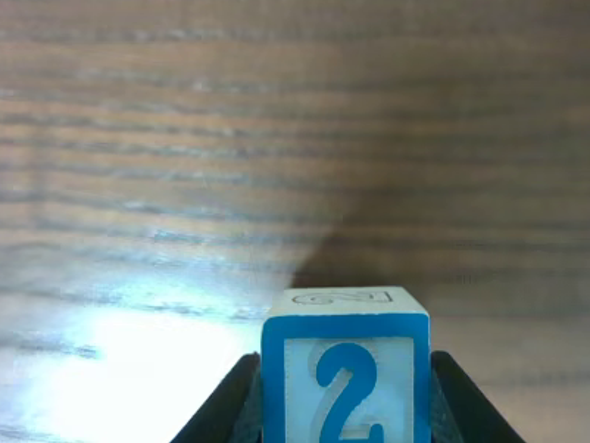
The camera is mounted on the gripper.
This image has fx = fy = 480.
Q1. The spot at pixel (400, 193): more than 6 cm from the lens or not? (yes/no)
A1. yes

Q2. Not the pixel distance, the real one: how far is the spot at pixel (75, 406) from the spot at pixel (278, 192)? (Unit: cm) Number only.
A2. 7.7

Q3. Camera-to-spot at pixel (446, 183) range? (Unit: cm) Number only.
A3. 11.1

Q4. how far is the spot at pixel (347, 184) from the spot at pixel (464, 320) in real life
(Unit: cm) Number only.
A4. 4.4

Q5. Now find how far the spot at pixel (576, 328) is from the spot at pixel (400, 193). (Unit: cm) Number only.
A5. 5.5

Q6. What is the distance between the camera and the spot at pixel (278, 192)? (Unit: cm) Number only.
A6. 11.5

